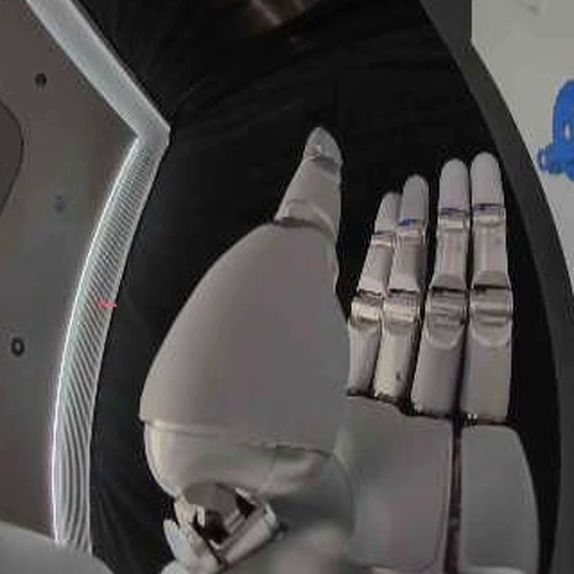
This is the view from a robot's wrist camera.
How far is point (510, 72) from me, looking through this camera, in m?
~0.152 m.
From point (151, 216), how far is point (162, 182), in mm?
~177 mm.
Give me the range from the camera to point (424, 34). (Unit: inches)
~25.7 in.
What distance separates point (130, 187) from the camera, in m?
~1.239 m.
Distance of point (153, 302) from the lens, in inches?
~40.3 in.
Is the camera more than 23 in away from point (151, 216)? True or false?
True.
